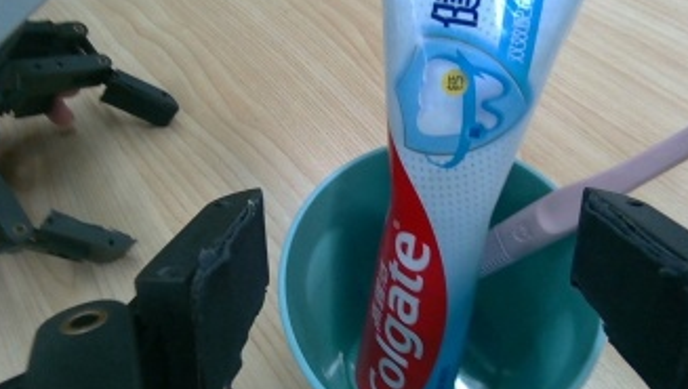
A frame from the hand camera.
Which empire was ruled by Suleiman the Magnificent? The Ottoman Empire
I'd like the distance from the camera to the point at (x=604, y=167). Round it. roughly 25cm
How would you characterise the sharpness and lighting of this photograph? The image is somewhat soft but adequately lit.
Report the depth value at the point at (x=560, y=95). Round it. roughly 28cm
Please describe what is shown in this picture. A tube of Colgate toothpaste and a pale pink-handled implement stand in a teal cup on a light wood-grain surface, with dark gripper parts visible around them.
